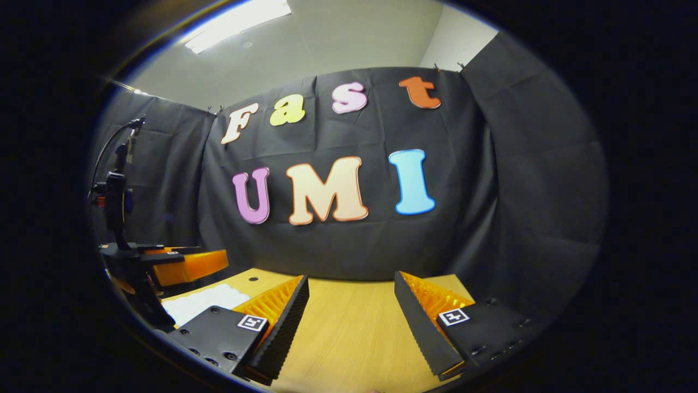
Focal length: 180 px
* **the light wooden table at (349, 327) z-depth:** 40.9cm
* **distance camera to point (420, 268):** 69.5cm
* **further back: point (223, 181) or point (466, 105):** point (223, 181)
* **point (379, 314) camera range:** 46.8cm
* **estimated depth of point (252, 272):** 82.9cm
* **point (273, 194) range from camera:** 83.8cm
